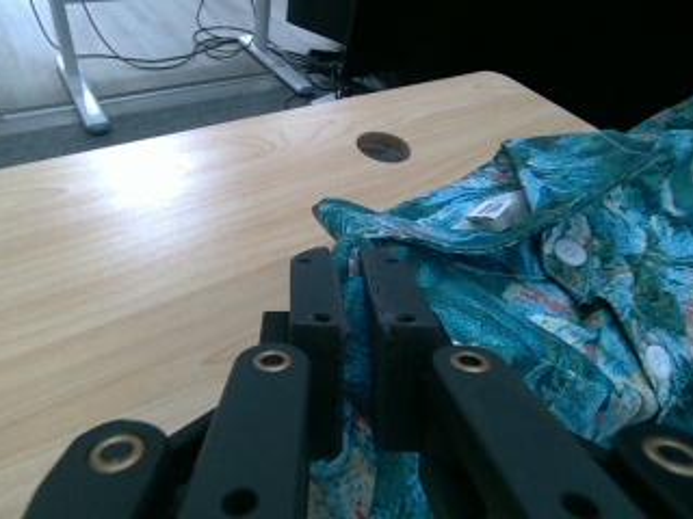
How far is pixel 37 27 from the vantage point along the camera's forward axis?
179.6 centimetres

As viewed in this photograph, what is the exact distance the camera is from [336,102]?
0.468m

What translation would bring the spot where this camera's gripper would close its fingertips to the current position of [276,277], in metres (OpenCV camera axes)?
(-0.043, 0.004, 0.178)

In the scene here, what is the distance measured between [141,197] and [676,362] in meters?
0.310

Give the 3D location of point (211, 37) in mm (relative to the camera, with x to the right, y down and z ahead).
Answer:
(-590, -967, 1993)

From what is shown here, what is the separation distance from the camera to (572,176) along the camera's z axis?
0.726 ft

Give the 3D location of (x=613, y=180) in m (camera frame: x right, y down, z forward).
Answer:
(0.119, -0.035, 0.220)

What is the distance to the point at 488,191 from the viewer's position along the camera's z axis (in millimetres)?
208

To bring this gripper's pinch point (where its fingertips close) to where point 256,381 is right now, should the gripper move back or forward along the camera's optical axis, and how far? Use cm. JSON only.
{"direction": "back", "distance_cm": 4.7}

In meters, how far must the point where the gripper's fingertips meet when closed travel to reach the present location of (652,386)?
0.137

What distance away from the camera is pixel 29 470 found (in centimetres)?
18.9

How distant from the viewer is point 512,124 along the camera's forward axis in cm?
49.9

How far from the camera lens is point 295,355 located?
0.074m

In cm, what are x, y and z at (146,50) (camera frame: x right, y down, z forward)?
(-80.5, -84.1, 181.5)

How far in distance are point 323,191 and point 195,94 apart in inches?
58.66

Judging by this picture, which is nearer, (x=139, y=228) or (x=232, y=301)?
(x=232, y=301)

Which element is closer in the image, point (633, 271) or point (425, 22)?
point (633, 271)

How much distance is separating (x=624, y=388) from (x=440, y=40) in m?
1.504

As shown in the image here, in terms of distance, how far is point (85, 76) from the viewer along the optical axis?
1594mm

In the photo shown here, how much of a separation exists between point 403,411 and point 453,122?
1.443 feet

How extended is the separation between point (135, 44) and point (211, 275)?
195.2 cm

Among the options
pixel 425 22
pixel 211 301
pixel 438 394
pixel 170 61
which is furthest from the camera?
pixel 170 61

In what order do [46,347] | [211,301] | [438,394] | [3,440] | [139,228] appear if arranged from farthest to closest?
[139,228] → [211,301] → [46,347] → [3,440] → [438,394]

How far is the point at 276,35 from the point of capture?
6.884 ft

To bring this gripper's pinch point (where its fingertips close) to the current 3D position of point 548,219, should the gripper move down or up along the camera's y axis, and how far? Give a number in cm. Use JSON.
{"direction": "up", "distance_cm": 2.4}

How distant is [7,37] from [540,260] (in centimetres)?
222.3
